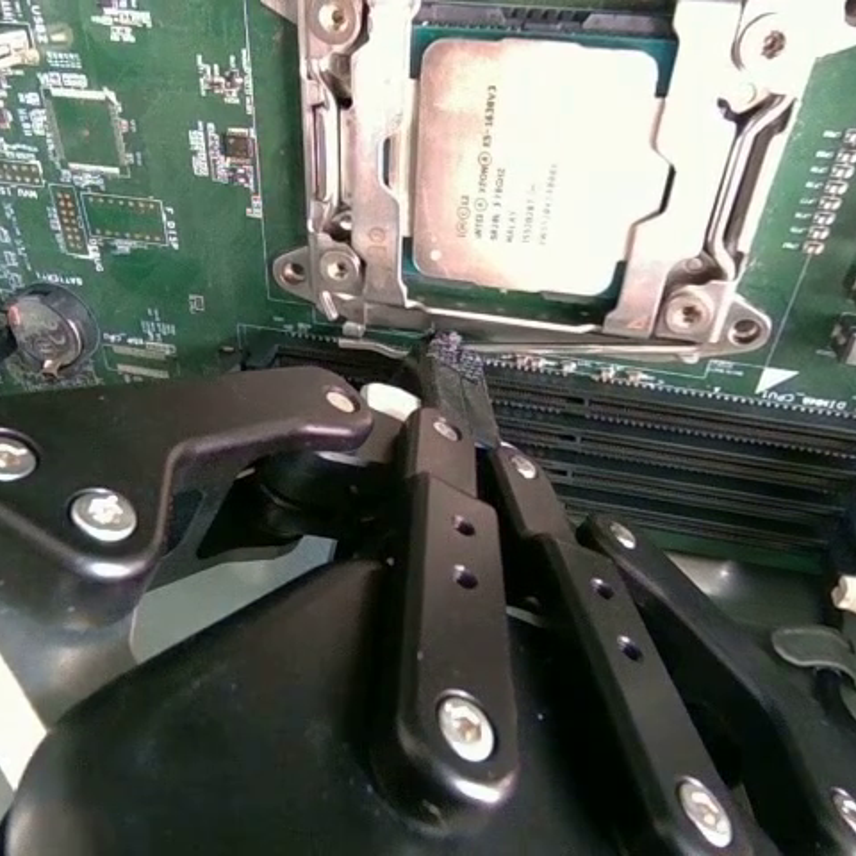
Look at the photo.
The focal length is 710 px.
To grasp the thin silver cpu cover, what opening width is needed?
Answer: Approx. 4.4 cm.
